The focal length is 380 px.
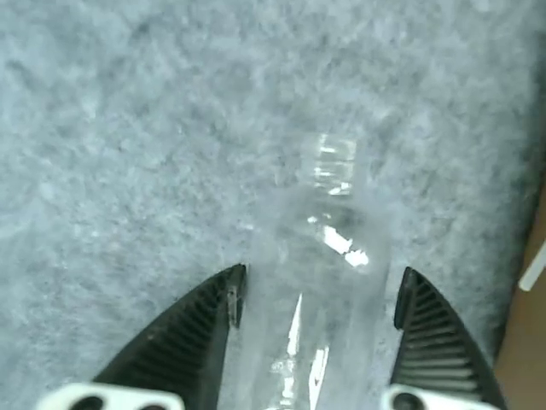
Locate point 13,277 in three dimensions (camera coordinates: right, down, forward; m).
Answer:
(-0.093, 0.025, 0.133)

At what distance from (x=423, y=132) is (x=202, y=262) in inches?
3.46

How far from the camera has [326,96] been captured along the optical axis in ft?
0.408

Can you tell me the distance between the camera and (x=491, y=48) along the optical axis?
12.4 cm

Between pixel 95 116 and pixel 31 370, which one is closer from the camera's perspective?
pixel 95 116

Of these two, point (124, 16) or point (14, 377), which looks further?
point (14, 377)

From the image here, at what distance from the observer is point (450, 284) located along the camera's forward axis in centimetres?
14.4

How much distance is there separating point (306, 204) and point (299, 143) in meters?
0.021

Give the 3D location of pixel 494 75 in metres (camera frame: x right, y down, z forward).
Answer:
(0.069, -0.042, 0.126)

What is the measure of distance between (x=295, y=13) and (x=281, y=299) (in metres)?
0.092

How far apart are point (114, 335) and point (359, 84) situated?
0.404 ft

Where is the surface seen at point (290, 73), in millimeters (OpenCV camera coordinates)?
(2, -42, 122)

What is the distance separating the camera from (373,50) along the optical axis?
4.79 inches

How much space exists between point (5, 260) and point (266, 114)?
102 millimetres

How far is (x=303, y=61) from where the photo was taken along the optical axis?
0.121 metres

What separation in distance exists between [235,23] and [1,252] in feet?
0.357

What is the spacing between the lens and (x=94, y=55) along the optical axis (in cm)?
11.8

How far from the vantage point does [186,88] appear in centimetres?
12.2

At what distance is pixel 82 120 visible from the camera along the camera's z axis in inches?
4.80

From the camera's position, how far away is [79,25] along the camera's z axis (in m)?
0.115

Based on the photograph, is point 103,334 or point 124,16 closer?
point 124,16
